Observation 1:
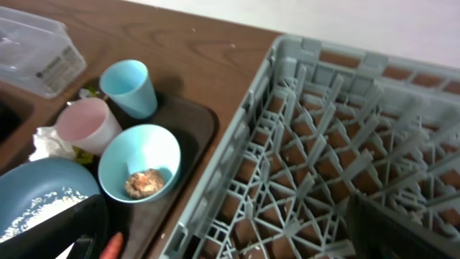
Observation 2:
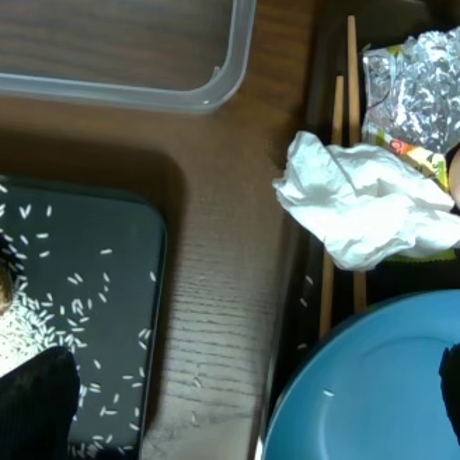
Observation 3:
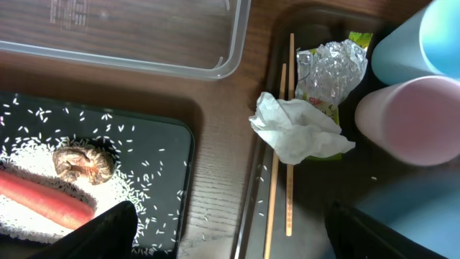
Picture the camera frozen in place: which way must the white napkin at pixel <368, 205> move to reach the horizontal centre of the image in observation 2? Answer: left
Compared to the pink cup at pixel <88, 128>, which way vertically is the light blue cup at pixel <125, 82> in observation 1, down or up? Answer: up
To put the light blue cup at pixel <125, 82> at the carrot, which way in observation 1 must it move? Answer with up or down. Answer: down
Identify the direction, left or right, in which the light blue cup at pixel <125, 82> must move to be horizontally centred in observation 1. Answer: right
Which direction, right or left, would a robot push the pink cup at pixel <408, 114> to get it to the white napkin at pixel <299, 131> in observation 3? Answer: left
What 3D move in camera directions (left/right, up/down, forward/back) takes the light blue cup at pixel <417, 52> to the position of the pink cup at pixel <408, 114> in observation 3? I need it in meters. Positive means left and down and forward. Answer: (0.006, 0.051, 0.004)
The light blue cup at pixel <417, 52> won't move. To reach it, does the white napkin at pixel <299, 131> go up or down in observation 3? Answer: up
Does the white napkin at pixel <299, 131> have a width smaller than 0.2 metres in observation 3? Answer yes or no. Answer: Yes.
